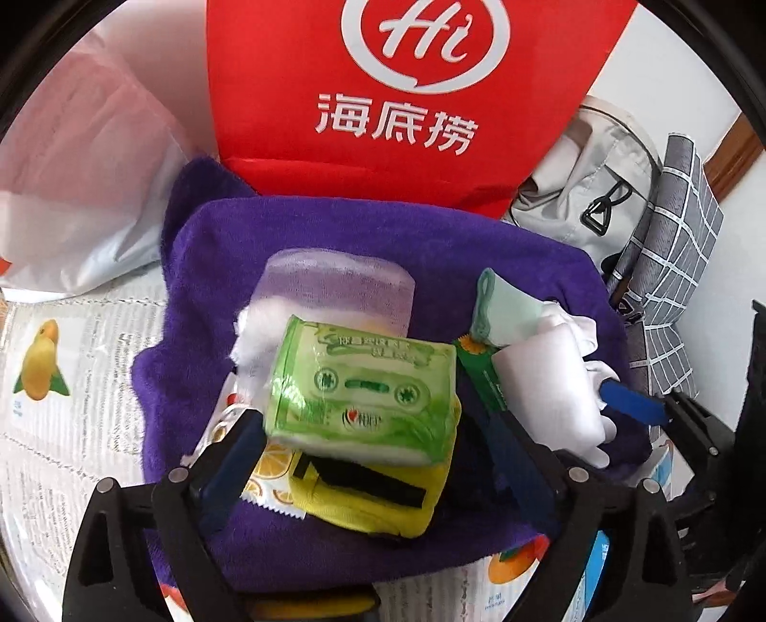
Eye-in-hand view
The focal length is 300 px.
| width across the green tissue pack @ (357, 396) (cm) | 5.2 |
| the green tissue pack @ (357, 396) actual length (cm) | 7.3 |
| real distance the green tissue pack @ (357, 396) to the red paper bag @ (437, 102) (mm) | 160 |
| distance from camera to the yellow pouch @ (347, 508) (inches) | 4.2 |
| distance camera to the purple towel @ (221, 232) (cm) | 15.1 |
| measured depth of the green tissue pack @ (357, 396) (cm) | 11.0 |
